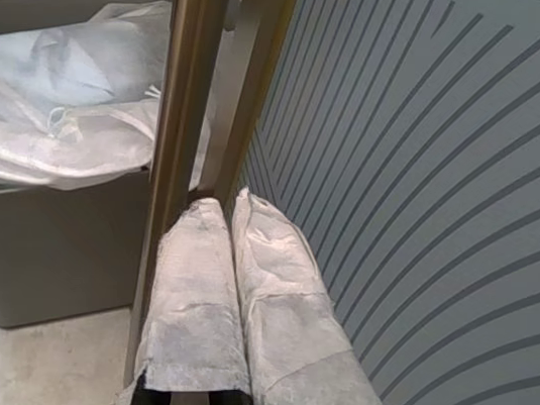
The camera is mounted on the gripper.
Input: Distance from camera: which is greater, the point at (9, 259) or the point at (371, 206)?
Output: the point at (9, 259)
Input: Which of these is closer to the viewer: the point at (103, 224) or the metal post @ (183, 129)?
Output: the metal post @ (183, 129)
Input: Estimate the camera's range to the point at (371, 139).
Output: roughly 31.6 centimetres
